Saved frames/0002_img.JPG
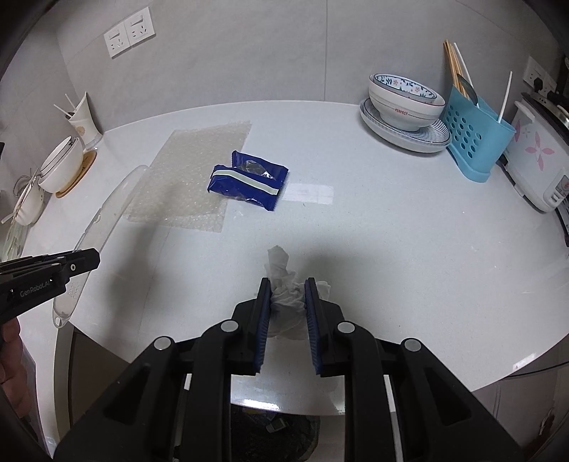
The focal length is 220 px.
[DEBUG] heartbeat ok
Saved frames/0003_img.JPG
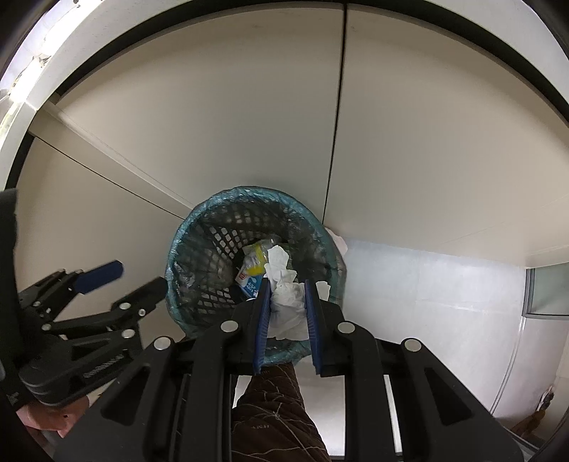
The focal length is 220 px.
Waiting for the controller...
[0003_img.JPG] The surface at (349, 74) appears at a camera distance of 12.7 cm.
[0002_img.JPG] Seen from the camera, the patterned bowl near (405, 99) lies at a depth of 26.6 cm.
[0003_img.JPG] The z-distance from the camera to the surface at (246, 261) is 49.4 cm.
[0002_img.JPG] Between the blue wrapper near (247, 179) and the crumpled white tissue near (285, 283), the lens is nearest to the crumpled white tissue.
